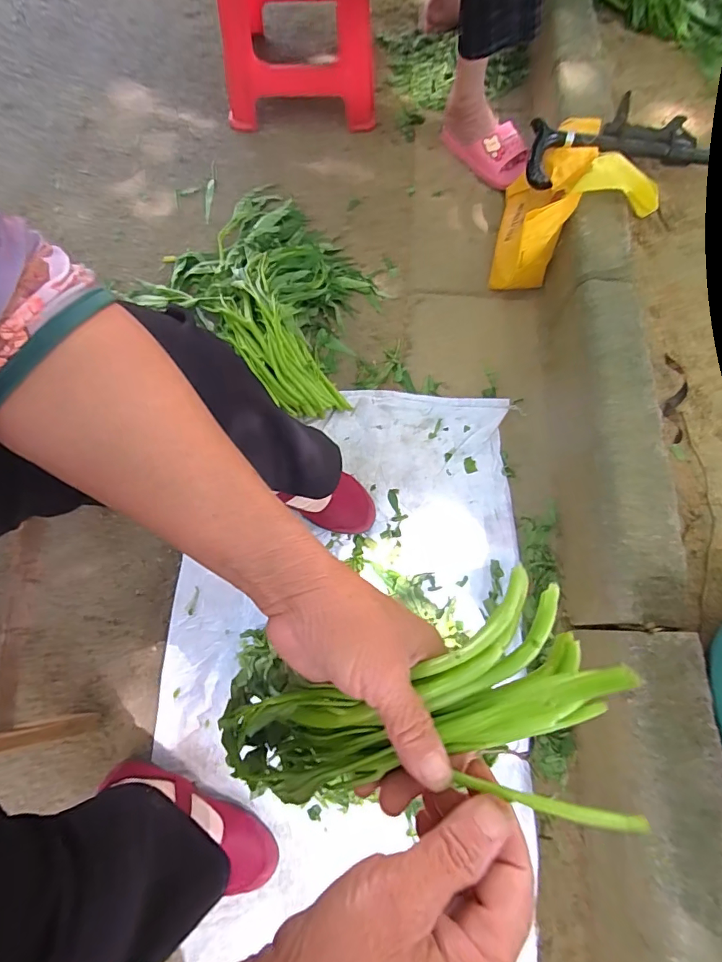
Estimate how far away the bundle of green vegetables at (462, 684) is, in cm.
25.4
